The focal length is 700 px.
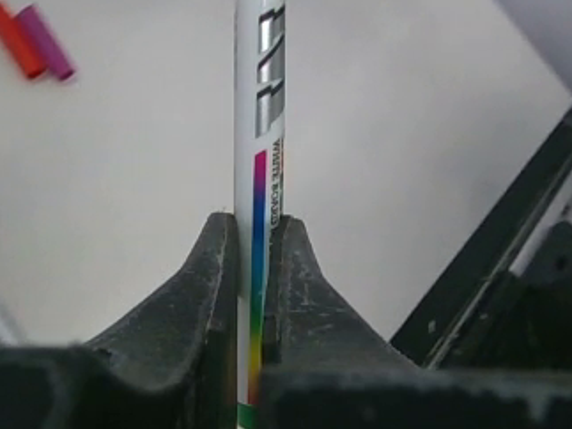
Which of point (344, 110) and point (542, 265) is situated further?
point (542, 265)

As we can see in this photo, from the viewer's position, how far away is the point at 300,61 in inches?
17.63

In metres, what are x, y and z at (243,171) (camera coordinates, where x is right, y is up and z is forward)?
(-0.008, 0.009, 0.136)

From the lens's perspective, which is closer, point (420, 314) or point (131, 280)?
point (131, 280)

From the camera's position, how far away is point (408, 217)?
446 mm

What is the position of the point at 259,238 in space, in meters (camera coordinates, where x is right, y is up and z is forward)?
(-0.005, -0.004, 0.138)

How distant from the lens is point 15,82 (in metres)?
0.334

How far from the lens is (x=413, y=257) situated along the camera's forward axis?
43.4cm

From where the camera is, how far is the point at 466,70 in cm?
55.0

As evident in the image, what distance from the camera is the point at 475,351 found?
0.428 meters

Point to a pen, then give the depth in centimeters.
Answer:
[255, 43], 13.0 centimeters

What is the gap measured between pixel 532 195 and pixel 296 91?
0.213 m

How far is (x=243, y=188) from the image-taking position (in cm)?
13.7

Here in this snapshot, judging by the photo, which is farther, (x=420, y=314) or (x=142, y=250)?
(x=420, y=314)

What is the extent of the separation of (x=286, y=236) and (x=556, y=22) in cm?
58.6

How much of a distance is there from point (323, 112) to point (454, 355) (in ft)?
0.553

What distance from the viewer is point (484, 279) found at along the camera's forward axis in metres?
0.460

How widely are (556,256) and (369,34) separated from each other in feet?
0.689
